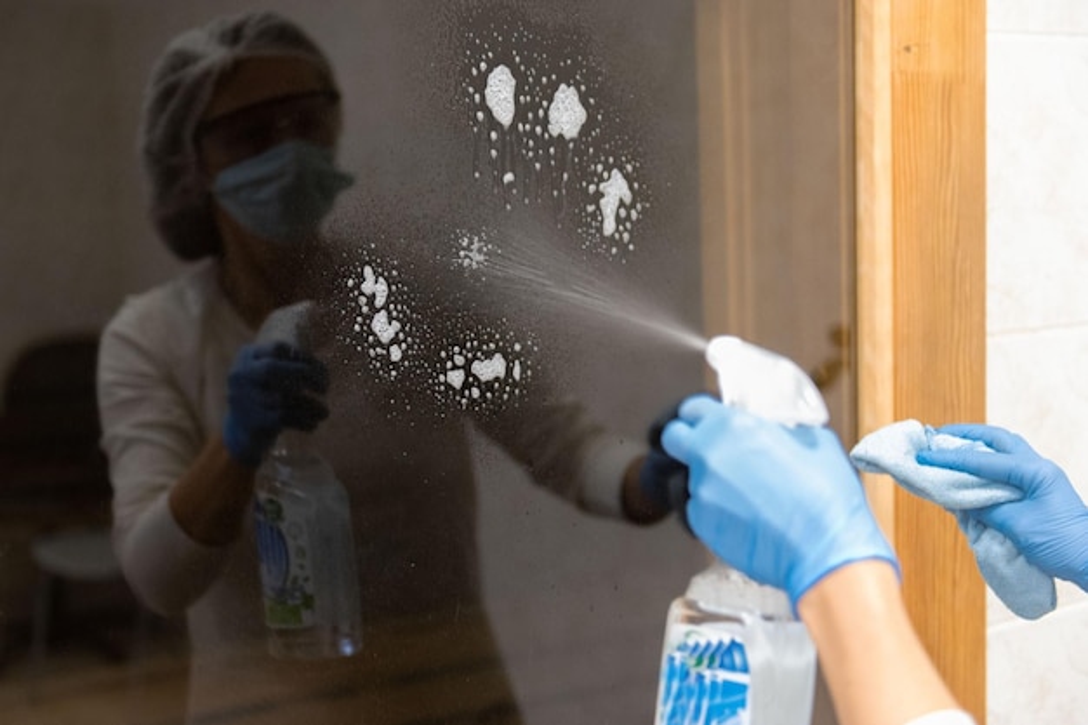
Looking at the picture, what's the actual width of the blue latex glove at 772,496 in millimeters? No need to be exact.

91 millimetres

distance camera the blue microfiber cloth at 961,505
(Unit: millimeters) No need to be exact.

899 millimetres

